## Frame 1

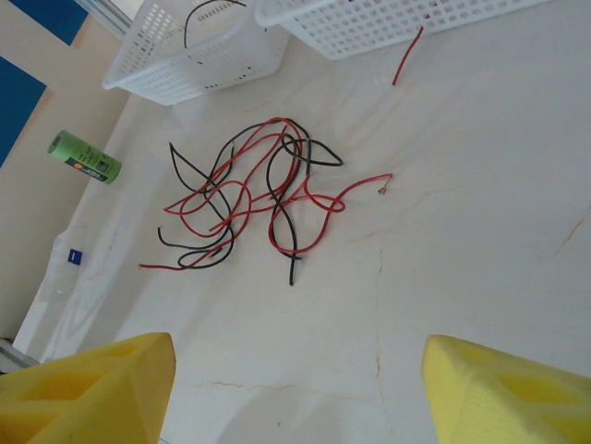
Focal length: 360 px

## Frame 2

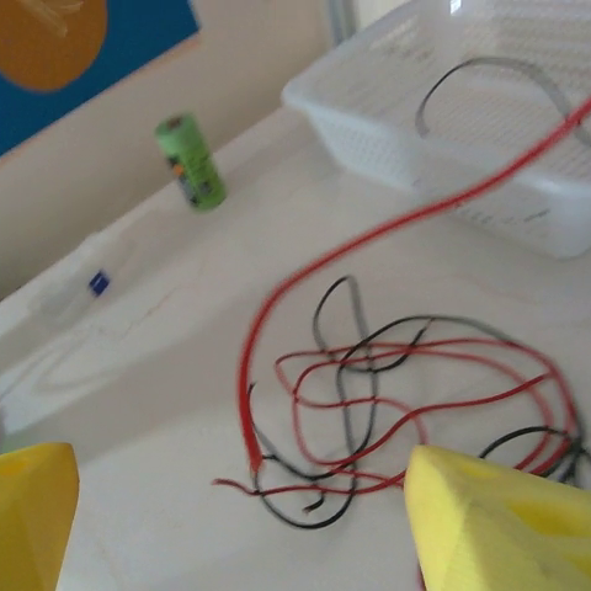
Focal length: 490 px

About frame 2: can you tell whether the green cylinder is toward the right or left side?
left
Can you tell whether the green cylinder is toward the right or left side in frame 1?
left
